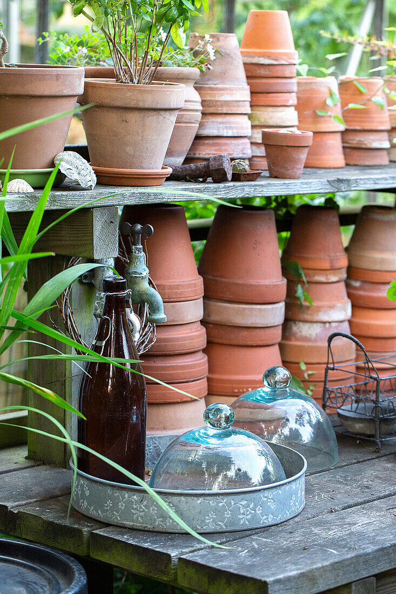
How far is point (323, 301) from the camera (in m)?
2.681
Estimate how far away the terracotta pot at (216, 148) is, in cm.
253.2
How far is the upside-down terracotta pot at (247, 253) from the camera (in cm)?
252.7
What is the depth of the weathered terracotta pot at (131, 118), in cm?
226.5
